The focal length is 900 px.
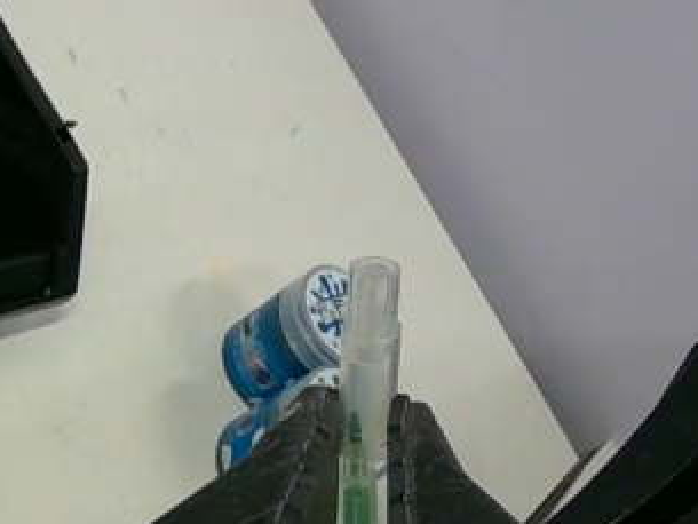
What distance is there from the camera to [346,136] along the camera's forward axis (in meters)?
0.722

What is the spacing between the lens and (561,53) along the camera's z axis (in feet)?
2.367

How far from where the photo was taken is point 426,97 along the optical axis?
0.790 meters

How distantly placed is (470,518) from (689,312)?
66.7cm

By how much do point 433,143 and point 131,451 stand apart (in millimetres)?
447

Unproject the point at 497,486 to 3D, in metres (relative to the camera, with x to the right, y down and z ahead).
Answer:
(0.107, 0.161, 0.633)

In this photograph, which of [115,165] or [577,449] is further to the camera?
[577,449]

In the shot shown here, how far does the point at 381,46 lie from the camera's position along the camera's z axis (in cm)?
80.4

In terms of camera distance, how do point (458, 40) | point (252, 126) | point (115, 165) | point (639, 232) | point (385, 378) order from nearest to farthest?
point (385, 378)
point (115, 165)
point (252, 126)
point (639, 232)
point (458, 40)

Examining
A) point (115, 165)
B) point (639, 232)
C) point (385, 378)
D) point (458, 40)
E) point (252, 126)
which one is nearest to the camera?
point (385, 378)

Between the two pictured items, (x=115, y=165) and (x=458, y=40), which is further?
(x=458, y=40)

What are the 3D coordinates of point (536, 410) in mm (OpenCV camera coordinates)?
(154, 122, 725)

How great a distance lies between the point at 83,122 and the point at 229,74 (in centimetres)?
15.2

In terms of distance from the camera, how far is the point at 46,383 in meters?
0.422

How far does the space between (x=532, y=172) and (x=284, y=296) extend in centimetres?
34.0

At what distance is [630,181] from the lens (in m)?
0.710

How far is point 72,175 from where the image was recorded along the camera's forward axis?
0.395 m

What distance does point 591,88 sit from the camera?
2.339ft

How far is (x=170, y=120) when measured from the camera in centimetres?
57.9

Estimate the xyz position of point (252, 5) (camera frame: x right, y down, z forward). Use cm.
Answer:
(-7.4, -19.9, 71.8)

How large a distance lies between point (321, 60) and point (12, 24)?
0.285 m

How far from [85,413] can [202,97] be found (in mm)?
261

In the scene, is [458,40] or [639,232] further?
[458,40]
